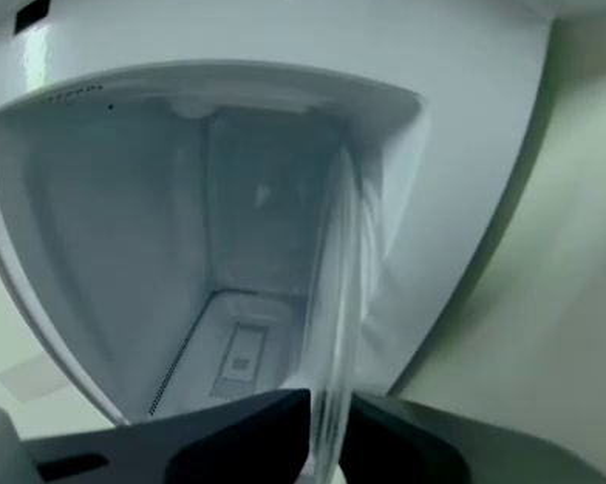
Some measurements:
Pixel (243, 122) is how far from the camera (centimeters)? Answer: 26.0cm
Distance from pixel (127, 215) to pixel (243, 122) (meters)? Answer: 0.161m
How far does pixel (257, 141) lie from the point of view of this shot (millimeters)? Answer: 271mm
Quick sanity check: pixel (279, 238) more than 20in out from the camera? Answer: No
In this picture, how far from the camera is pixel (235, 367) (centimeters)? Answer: 27.9cm
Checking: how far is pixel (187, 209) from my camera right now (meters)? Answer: 0.280m
